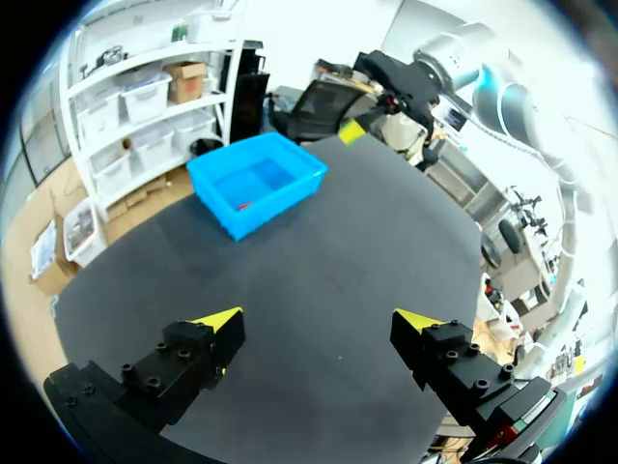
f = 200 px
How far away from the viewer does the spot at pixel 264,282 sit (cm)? roughly 29.6 cm
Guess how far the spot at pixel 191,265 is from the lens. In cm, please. roughly 27.1 cm
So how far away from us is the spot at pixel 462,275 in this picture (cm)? roughly 46.3 cm
